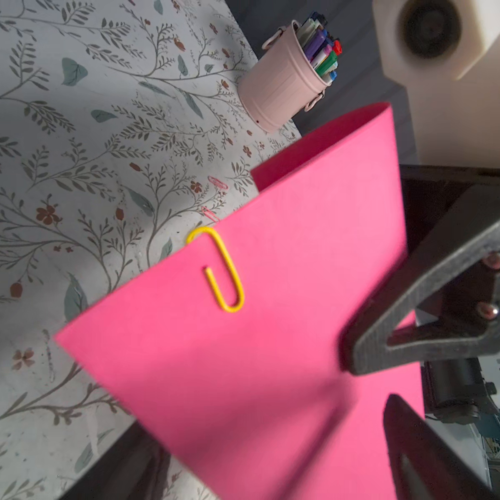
Q1. which direction should the robot hand go, and how much, to face the yellow paperclip straight on
I need it in centimeters. Just the number. Count right and down as positive.
A1. -0.9, -5.1

Q2. So how far away from us is the yellow paperclip in this picture, in centimeters? Just the number.
A2. 6.4

